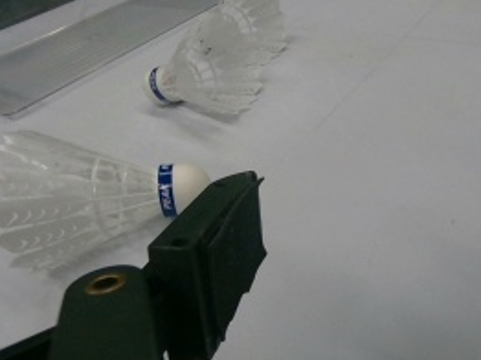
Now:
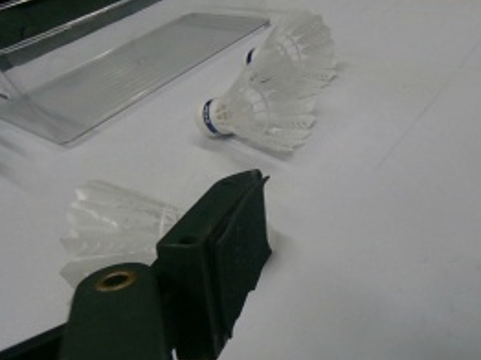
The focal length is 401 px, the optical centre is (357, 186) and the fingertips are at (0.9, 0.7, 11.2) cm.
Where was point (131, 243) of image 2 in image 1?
[61, 186]
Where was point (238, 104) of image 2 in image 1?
[185, 70]
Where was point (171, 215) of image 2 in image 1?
[107, 164]
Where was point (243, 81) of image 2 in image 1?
[190, 50]
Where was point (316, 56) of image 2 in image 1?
[267, 28]
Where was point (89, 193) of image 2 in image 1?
[18, 139]
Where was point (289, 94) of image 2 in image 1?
[236, 62]
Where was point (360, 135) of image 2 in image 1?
[304, 99]
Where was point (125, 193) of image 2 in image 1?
[59, 143]
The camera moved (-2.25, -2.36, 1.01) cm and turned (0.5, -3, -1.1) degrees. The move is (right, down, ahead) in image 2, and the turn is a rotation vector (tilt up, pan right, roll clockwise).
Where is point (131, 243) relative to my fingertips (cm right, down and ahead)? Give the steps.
In image 1: (61, 186)
Lens distortion: small
Corrected for the turn = (61, 186) rotated by (-0.5, 3, 1.1) degrees = (92, 184)
Parallax in y = 184 − 243 = -59 px
Pixels from centre = 184 − 186 = -2 px
Depth = (focal length × move down − pixels from centre × move ahead) ÷ parallax = (401 × (-2.36) − (-2) × 1.01) ÷ (-59) = (-946.36 − (-2.02)) ÷ (-59) = -944.34 ÷ (-59) = 16.0 cm
Right of the camera = (x − centre x) × depth ÷ focal length = (131 − 357) × 16.0 ÷ 401 = -9.0 cm
Down from the camera = (y − centre y) × depth ÷ focal length = (243 − 186) × 16.0 ÷ 401 = 2.3 cm
Offset = (right, down, depth) − fingertips = (-9.0, 2.3, 16.0) − (0.9, 0.7, 11.2) = (-9.9, 1.6, 4.8) cm
Between the fingers? no
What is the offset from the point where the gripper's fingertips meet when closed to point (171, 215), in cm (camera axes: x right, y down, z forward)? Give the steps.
In image 1: (107, 164)
Lens distortion: small
Corrected for the turn = (107, 164) rotated by (-0.5, 3, 1.1) degrees = (136, 164)
Parallax in y = 164 − 215 = -51 px
Pixels from centre = 164 − 186 = -22 px
Depth = (focal length × move down − pixels from centre × move ahead) ÷ parallax = (401 × (-2.36) − (-22) × 1.01) ÷ (-51) = (-946.36 − (-22.22)) ÷ (-51) = -924.14 ÷ (-51) = 18.1 cm
Right of the camera = (x − centre x) × depth ÷ focal length = (171 − 357) × 18.1 ÷ 401 = -8.4 cm
Down from the camera = (y − centre y) × depth ÷ focal length = (215 − 186) × 18.1 ÷ 401 = 1.3 cm
Offset = (right, down, depth) − fingertips = (-8.4, 1.3, 18.1) − (0.9, 0.7, 11.2) = (-9.3, 0.6, 6.9) cm
Between the fingers? no
